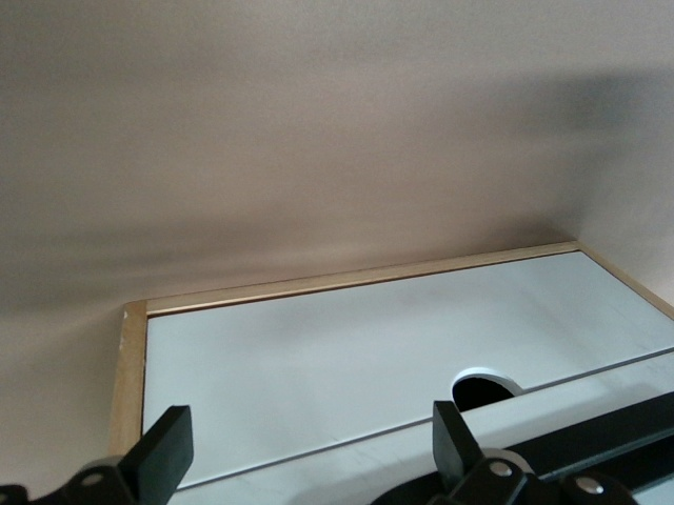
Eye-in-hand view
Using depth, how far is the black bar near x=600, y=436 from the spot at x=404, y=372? Best guess: 9.0 cm.
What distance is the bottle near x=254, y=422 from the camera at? The camera can't see the bottle from here.
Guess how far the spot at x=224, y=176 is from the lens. The spot at x=224, y=176 sits about 20.4 cm away.
